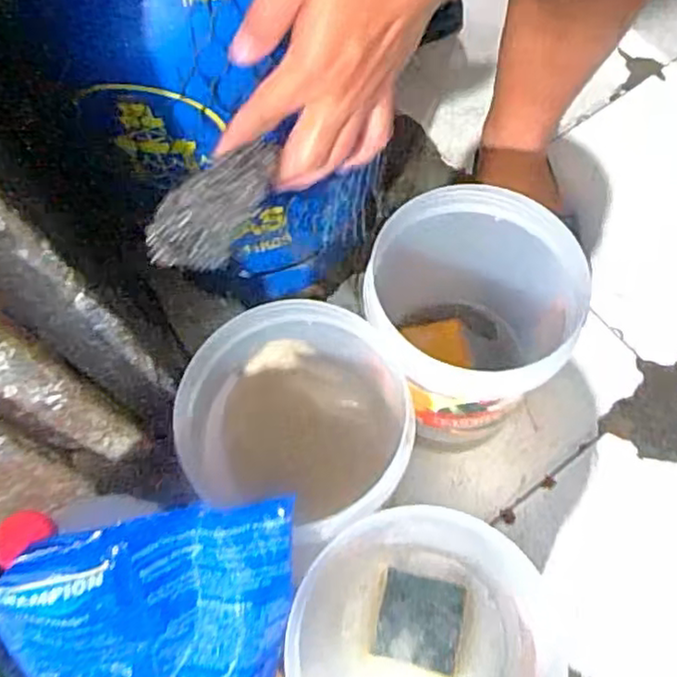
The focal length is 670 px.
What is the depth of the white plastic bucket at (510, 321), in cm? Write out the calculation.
Edge pixels: (469, 184), (469, 446)
Real span ~ 22.7 cm
Apparent span = 446 - 184 = 262 px
Depth = focal length * real span / apparent span = 670 * 22.7 / 262 = 58.0 cm
